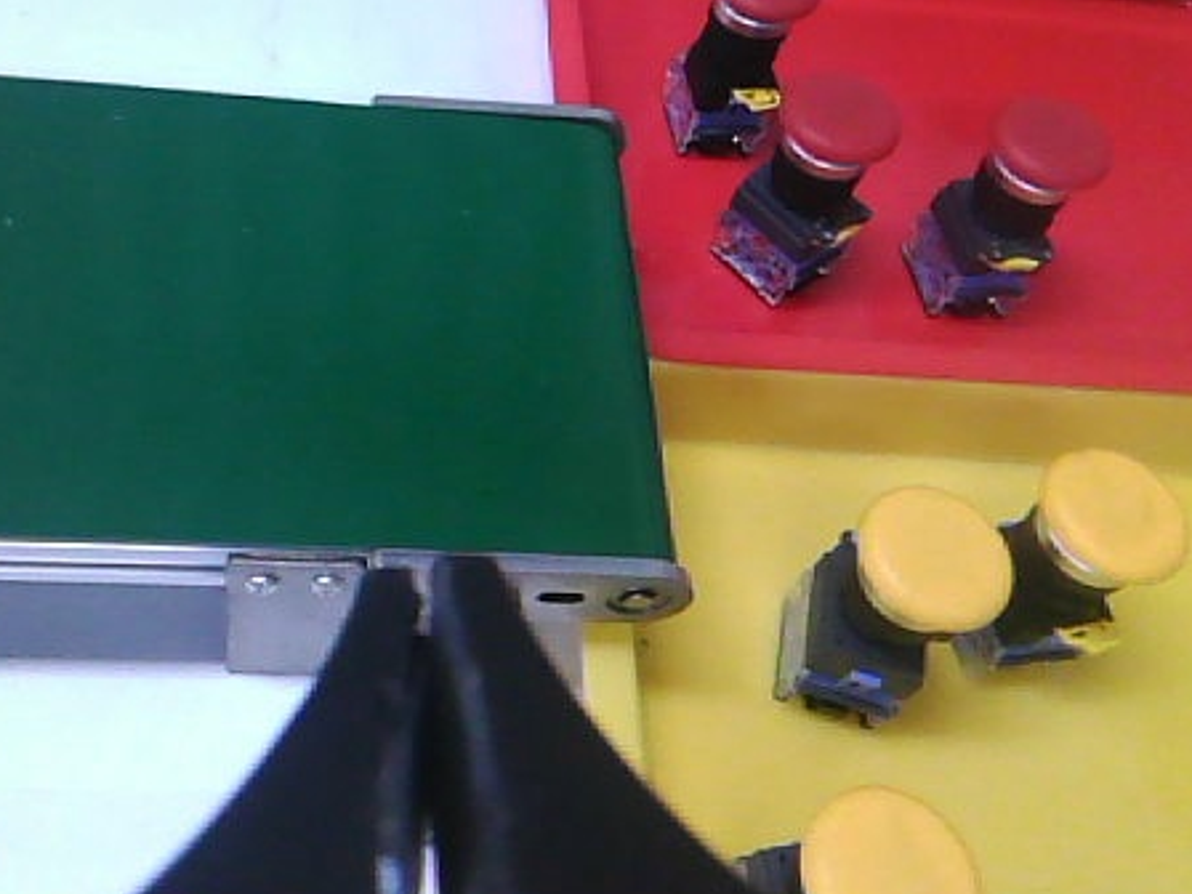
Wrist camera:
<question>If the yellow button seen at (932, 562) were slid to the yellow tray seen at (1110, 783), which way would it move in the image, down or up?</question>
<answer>down</answer>
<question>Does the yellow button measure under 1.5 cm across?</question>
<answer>No.</answer>
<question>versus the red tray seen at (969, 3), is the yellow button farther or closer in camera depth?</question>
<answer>closer</answer>
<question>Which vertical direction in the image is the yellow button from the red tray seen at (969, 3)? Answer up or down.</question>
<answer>down</answer>
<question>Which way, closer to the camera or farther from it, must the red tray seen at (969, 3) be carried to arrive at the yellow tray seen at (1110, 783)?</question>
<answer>closer</answer>
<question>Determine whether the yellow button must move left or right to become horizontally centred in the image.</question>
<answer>left</answer>
